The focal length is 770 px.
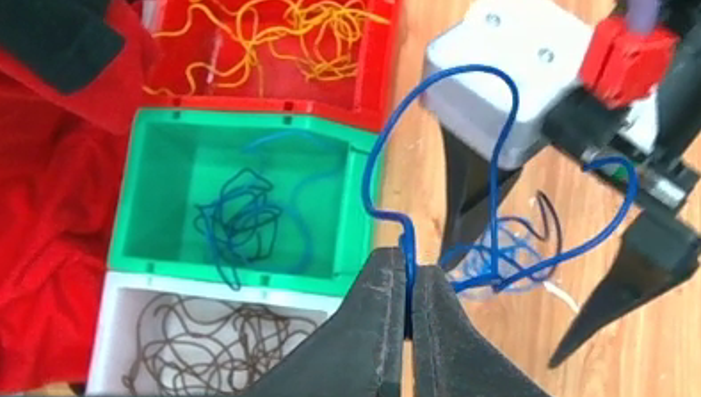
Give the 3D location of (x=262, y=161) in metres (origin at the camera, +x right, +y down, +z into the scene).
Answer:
(-0.070, -0.031, 0.630)

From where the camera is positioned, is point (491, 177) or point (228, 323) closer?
point (491, 177)

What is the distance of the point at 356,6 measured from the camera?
59.6 centimetres

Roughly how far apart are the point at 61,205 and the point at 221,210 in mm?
121

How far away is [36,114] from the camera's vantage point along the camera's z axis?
567mm

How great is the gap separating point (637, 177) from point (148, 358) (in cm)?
44.8

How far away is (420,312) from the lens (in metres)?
0.110

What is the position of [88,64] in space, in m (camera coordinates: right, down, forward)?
(-0.133, -0.069, 0.402)

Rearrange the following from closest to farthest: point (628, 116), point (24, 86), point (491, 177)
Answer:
point (628, 116)
point (491, 177)
point (24, 86)

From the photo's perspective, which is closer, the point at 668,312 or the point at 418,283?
the point at 418,283

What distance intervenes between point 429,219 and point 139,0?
306 millimetres

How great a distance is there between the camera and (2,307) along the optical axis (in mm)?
593

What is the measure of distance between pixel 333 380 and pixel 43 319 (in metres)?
0.564

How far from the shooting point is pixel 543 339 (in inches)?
21.32

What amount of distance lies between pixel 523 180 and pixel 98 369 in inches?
13.12

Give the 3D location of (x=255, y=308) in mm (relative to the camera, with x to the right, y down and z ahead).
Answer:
(-72, 85, 607)

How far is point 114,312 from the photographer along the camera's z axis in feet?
1.858

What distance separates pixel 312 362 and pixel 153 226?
52.8 cm

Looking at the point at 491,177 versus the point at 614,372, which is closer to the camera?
the point at 491,177

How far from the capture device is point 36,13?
0.376m

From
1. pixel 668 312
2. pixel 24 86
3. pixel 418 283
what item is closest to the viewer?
pixel 418 283

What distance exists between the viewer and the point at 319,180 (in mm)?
613

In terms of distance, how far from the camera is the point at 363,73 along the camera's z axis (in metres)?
0.570
